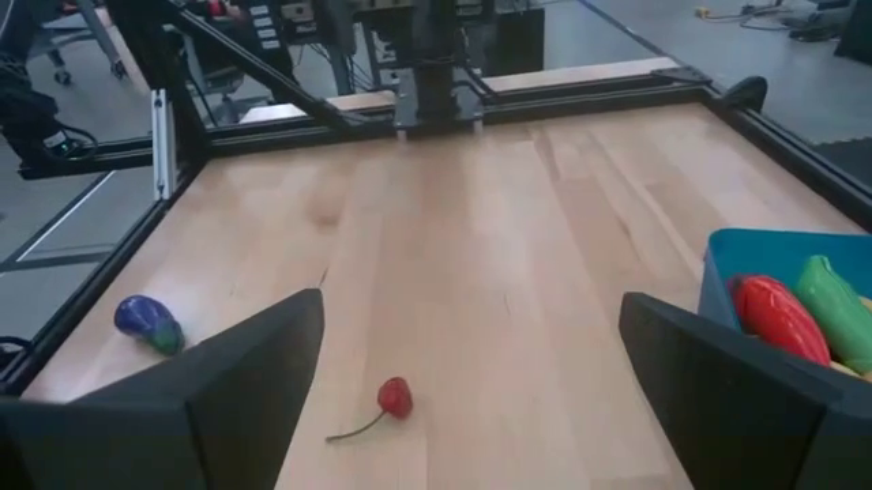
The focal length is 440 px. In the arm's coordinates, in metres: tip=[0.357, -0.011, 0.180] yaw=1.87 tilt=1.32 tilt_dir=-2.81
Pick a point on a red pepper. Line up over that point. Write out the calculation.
Red pepper: at (770, 311)
Where the gripper would land: below the picture
Error right in the picture ~ 0.169 m
Error up in the picture ~ 0.105 m
Picture right, in the arm's axes = (cos(yaw), sin(yaw)) = (cos(1.87), sin(1.87)) = (-0.295, 0.956)
Picture up, in the arm's axes = (-sin(yaw), cos(yaw)) = (-0.956, -0.295)
Move = error right * picture right + error up * picture up = 0.169 * (-0.295, 0.956) + 0.105 * (-0.956, -0.295) = (-0.150, 0.131) m
New position = tip + move = (0.357, -0.011) + (-0.150, 0.131) = (0.207, 0.120) m
Length of the move = sqrt((-0.150)**2 + 0.131**2) = 0.199 m
Lined up before moving (within 0.02 m)? 0.199 >= 0.02, so no
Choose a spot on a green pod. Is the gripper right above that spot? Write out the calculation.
Green pod: at (827, 297)
Where the gripper would land: below the picture
Error right in the picture ~ 0.215 m
Error up in the picture ~ 0.121 m
Picture right, in the arm's axes = (cos(yaw), sin(yaw)) = (cos(1.87), sin(1.87)) = (-0.295, 0.956)
Picture up, in the arm's axes = (-sin(yaw), cos(yaw)) = (-0.956, -0.295)
Move = error right * picture right + error up * picture up = 0.215 * (-0.295, 0.956) + 0.121 * (-0.956, -0.295) = (-0.179, 0.170) m
New position = tip + move = (0.357, -0.011) + (-0.179, 0.170) = (0.178, 0.159) m
Length of the move = sqrt((-0.179)**2 + 0.170**2) = 0.247 m
Lined up (within 0.02 m)? 0.247 >= 0.02, so no
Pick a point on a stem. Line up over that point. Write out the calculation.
Stem: at (334, 437)
Where the gripper would land: below the picture
Error right in the picture ~ -0.101 m
Error up in the picture ~ 0.083 m
Picture right, in the arm's axes = (cos(yaw), sin(yaw)) = (cos(1.87), sin(1.87)) = (-0.295, 0.956)
Picture up, in the arm's axes = (-sin(yaw), cos(yaw)) = (-0.956, -0.295)
Move = error right * picture right + error up * picture up = -0.101 * (-0.295, 0.956) + 0.083 * (-0.956, -0.295) = (-0.050, -0.121) m
New position = tip + move = (0.357, -0.011) + (-0.050, -0.121) = (0.307, -0.132) m
Length of the move = sqrt((-0.050)**2 + (-0.121)**2) = 0.131 m
Lined up before moving (within 0.02 m)? 0.131 >= 0.02, so no
